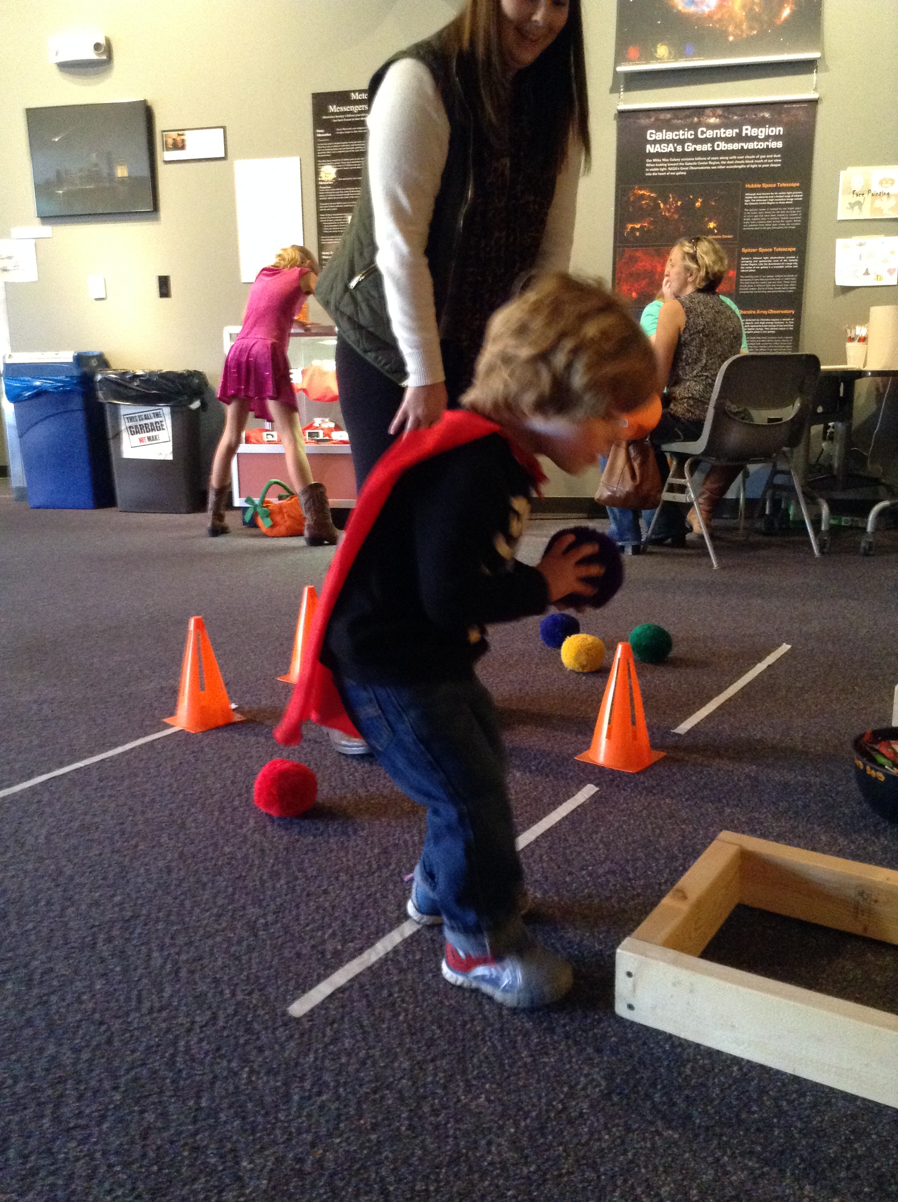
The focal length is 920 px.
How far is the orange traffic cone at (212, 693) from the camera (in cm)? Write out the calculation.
Opposite edges: (191, 616), (232, 721)
Physical size ≈ 24.0 cm
Size in the image = sqrt((232 - 191)^2 + (721 - 616)^2) = 113 px
Distance = focal length * physical size / size in the image = 920 * 24.0 / 113 = 195.4 cm
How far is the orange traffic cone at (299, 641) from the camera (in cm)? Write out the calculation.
Opposite edges: (314, 587), (286, 682)
Physical size ≈ 23.1 cm
Size in the image = sqrt((314 - 286)^2 + (682 - 587)^2) = 99 px
Distance = focal length * physical size / size in the image = 920 * 23.1 / 99 = 214.7 cm
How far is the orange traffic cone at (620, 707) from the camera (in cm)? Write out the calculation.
Opposite edges: (628, 643), (584, 761)
Physical size ≈ 23.7 cm
Size in the image = sqrt((628 - 584)^2 + (761 - 643)^2) = 126 px
Distance = focal length * physical size / size in the image = 920 * 23.7 / 126 = 173.0 cm
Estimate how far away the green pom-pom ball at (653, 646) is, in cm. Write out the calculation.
Opposite edges: (628, 641), (672, 641)
Physical size ≈ 11.1 cm
Size in the image = 672 - 628 = 44 px
Distance = focal length * physical size / size in the image = 920 * 11.1 / 44 = 232.1 cm
